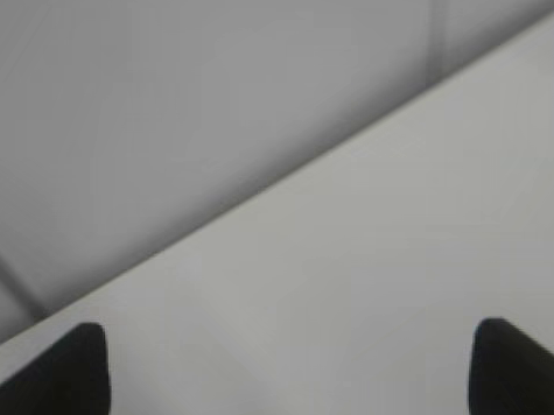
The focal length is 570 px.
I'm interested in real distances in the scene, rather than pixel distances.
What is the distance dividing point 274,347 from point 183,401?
2.36 inches

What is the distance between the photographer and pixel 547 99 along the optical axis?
452mm

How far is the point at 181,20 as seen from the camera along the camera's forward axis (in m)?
0.32

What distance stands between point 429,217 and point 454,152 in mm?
65

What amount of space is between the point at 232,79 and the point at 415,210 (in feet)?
0.50

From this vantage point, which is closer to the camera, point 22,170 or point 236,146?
point 22,170

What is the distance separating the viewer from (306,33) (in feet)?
1.25

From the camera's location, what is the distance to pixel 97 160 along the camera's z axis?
344mm

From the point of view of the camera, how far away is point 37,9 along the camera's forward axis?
0.902 feet

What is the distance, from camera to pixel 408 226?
0.39 meters

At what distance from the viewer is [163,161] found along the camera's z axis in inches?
14.68

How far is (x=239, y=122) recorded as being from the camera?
0.39m

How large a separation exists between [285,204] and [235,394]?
141 mm

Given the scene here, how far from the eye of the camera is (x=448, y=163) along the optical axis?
42.0 cm

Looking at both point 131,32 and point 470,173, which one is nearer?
point 131,32

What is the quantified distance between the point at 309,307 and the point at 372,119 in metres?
0.19

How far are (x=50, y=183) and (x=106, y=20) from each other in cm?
10.1

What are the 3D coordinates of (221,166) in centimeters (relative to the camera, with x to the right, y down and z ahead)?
(-4.0, -2.9, 40.3)

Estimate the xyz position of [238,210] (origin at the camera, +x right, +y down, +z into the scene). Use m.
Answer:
(-0.028, 0.002, 0.415)

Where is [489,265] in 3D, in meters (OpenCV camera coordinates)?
(0.133, 0.036, 0.363)
